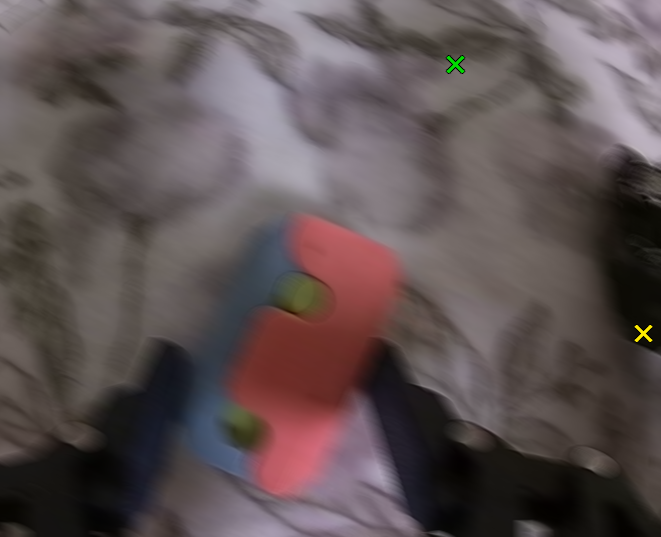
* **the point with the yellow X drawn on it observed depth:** 0.115 m
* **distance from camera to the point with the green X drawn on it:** 0.151 m
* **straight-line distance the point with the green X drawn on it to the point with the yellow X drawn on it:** 0.115 m
